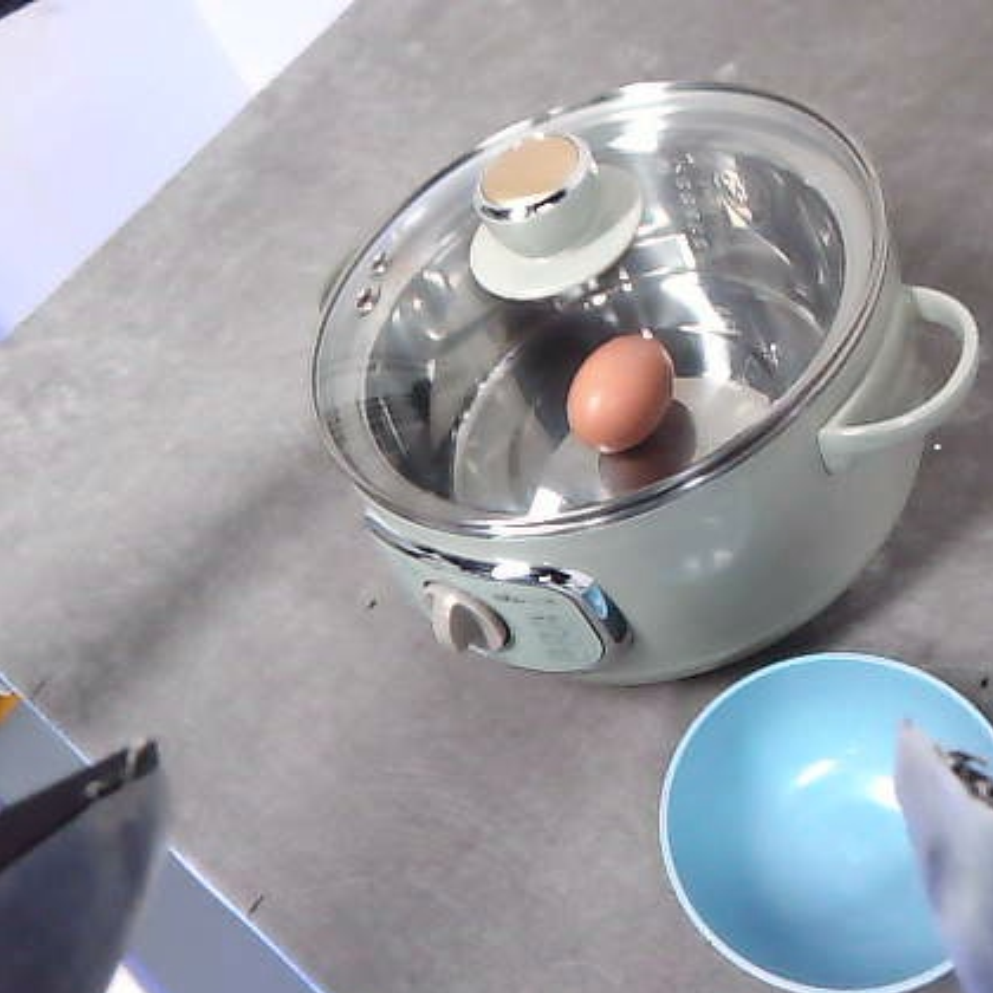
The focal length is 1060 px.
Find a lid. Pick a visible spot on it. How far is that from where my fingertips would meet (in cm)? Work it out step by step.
Where the fingertips would meet: pixel (542, 769), depth ≈ 13.4 cm
Lid: pixel (667, 258), depth ≈ 50.8 cm
Forward = object depth − fingertip depth = 50.8 − 13.4 = 37.4 cm
Right of the fingertips ≈ 5.9 cm
Down from the fingertips ≈ -17.1 cm
Total distance = √(forward² + right² + down²) = √(37.4² + 5.9² + (-17.1)²) = 41.5 cm
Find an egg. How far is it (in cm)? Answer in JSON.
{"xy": [620, 396], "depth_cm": 46.2}
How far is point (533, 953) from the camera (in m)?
0.430
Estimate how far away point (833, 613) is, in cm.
46.6
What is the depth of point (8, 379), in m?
0.817
